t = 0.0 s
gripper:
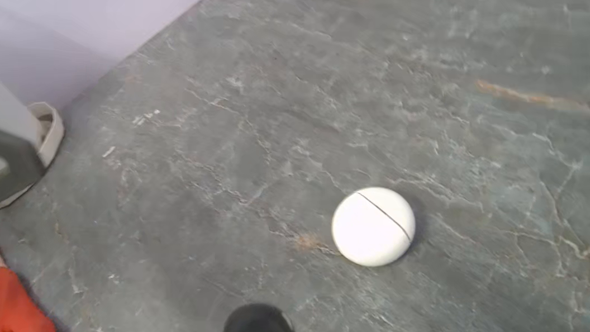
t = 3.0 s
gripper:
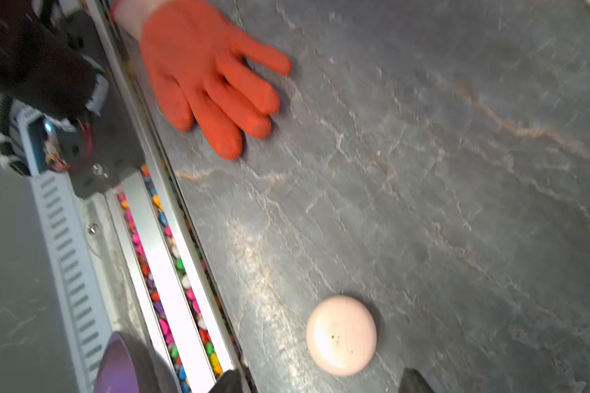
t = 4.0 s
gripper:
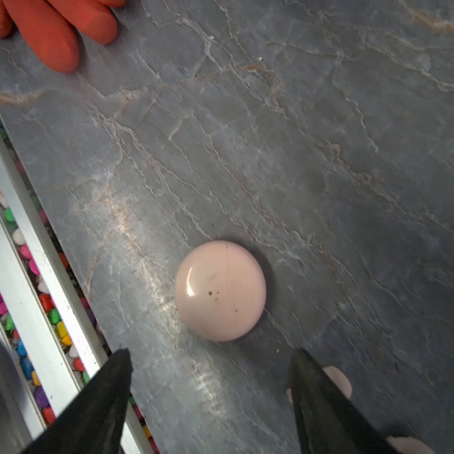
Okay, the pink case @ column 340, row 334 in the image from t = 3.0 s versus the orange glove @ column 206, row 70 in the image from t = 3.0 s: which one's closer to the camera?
the pink case
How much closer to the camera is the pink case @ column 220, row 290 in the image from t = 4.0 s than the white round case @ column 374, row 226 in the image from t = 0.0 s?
0.099 meters
